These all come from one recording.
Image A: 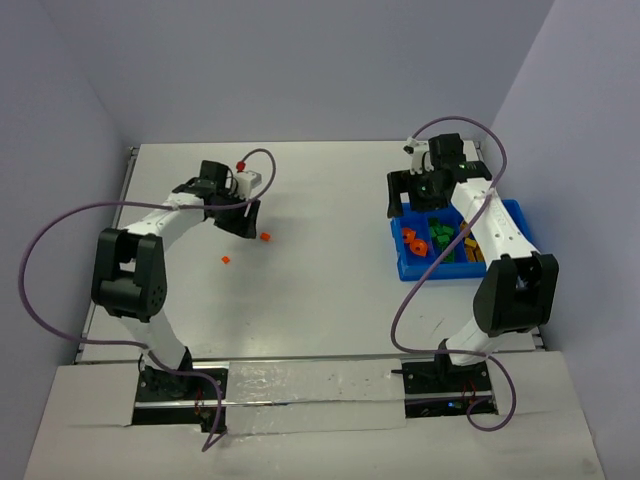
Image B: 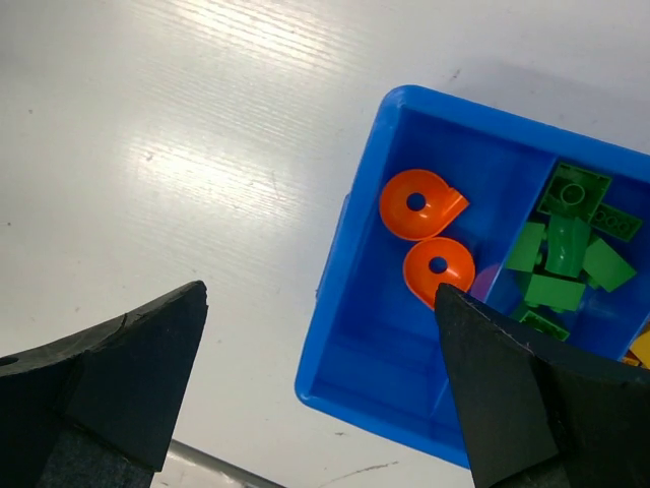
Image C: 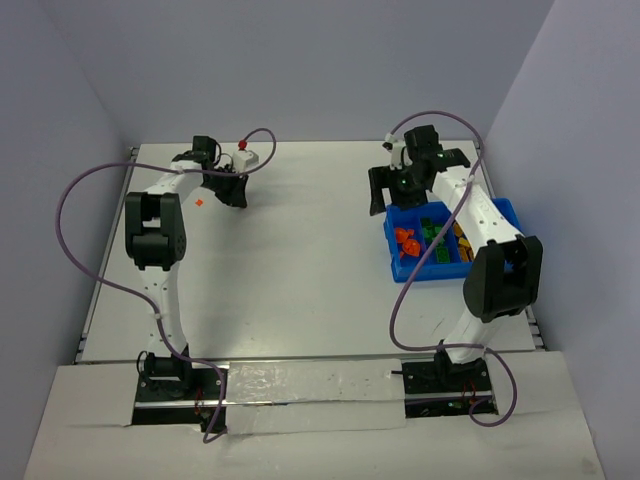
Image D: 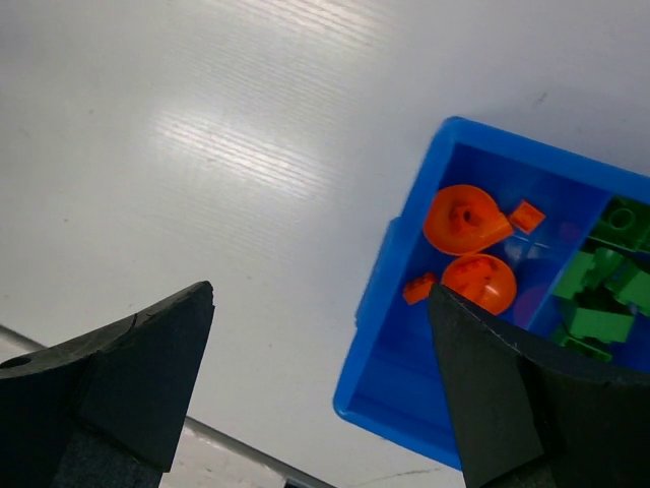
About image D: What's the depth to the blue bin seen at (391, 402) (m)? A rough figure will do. approximately 0.27 metres
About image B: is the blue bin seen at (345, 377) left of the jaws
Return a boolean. false
